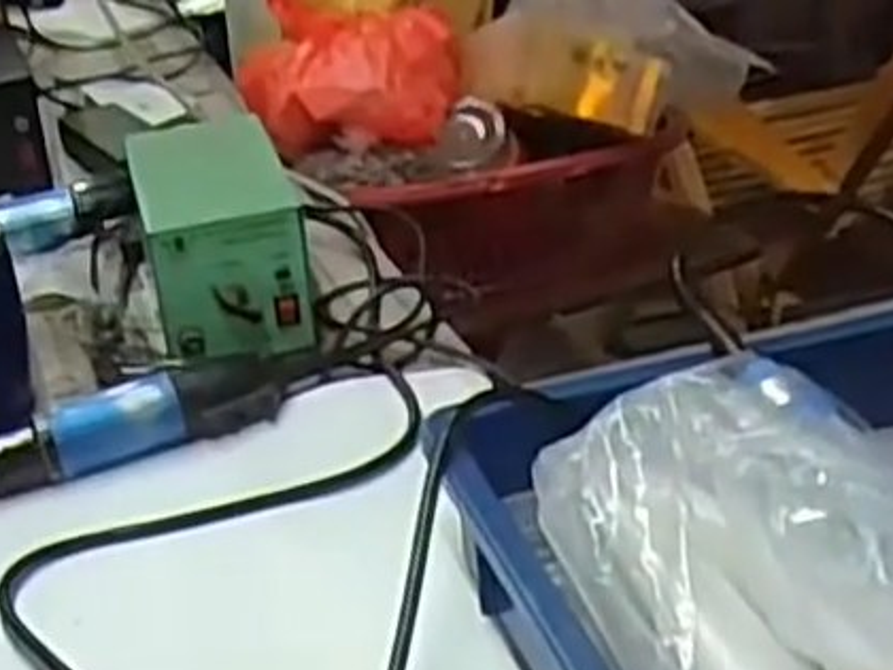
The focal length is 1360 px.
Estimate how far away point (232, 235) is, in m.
0.797
